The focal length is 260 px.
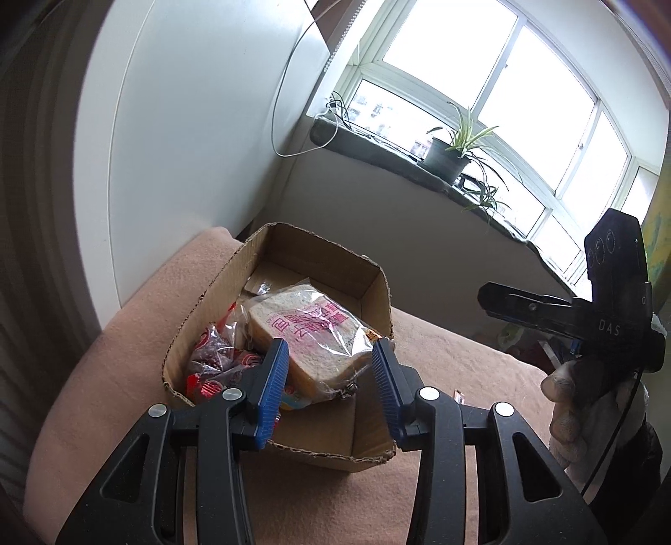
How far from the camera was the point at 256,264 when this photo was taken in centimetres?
32.9

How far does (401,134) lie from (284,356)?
152.5 centimetres

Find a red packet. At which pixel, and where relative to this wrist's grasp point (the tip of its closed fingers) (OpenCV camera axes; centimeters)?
(214, 356), offset (-8.4, 2.2, 3.7)

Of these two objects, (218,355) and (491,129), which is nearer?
(218,355)

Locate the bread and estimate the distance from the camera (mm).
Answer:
[306,331], 212 mm

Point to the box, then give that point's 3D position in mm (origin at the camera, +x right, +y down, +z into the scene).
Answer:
(277, 445), at (-31, 97, 126)

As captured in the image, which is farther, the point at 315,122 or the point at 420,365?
the point at 315,122

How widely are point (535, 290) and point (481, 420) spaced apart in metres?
1.140

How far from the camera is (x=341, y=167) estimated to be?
2.280 feet

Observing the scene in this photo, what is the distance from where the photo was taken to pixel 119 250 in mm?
179

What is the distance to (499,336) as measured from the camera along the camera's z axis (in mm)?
989

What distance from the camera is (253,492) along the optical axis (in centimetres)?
13.6

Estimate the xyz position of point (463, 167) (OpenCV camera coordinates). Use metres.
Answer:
(0.435, -0.365, 0.712)

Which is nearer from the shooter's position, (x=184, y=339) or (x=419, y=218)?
(x=184, y=339)

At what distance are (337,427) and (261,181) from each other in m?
0.577

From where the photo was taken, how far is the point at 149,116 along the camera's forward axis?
5.36 inches

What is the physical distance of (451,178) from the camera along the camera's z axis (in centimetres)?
73.4

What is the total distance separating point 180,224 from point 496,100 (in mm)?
1760

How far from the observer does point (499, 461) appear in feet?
0.141

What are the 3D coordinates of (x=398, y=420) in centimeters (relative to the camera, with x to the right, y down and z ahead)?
(2.1, 4.4, 6.9)
